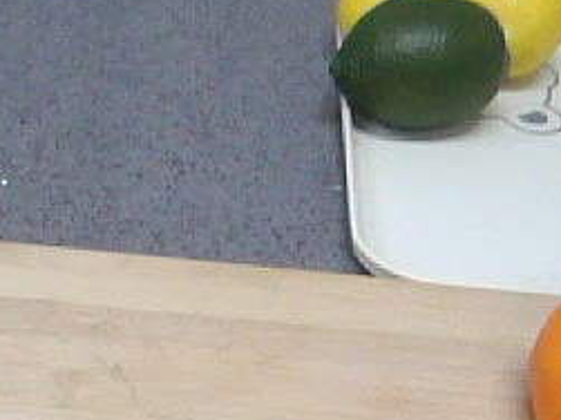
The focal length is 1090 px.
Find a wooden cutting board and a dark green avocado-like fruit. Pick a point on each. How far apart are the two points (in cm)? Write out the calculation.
Wooden cutting board: at (81, 405), depth ≈ 37.4 cm
Dark green avocado-like fruit: at (423, 61), depth ≈ 52.1 cm
Offset across the image ≈ 21.2 cm
Depth offset = 52.1 - 37.4 = 14.7 cm
Straight-line distance = sqrt(offset across the image^2 + depth offset^2) = sqrt(21.2^2 + 14.7^2) = 25.8 cm
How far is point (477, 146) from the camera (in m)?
0.558
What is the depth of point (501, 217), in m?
0.511
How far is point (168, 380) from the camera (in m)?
0.387
